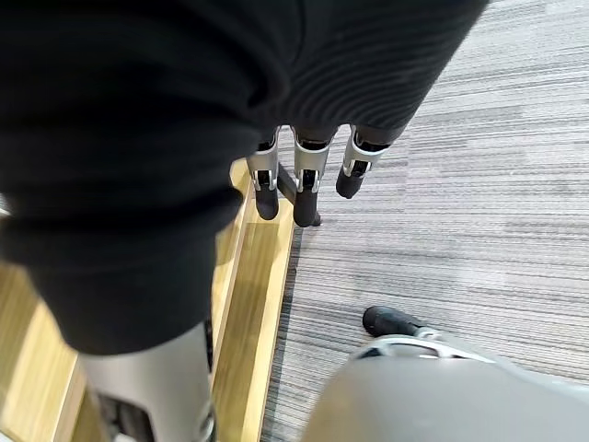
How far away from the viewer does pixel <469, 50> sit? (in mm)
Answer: I'd say 598 millimetres.
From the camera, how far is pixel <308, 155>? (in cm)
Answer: 12.6 centimetres, roughly.
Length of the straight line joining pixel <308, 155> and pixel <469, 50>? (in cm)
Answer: The distance is about 71.3 centimetres.
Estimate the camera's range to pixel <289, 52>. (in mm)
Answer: Around 48 millimetres.
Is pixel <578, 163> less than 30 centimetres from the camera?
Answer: No
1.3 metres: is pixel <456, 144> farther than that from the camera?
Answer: No
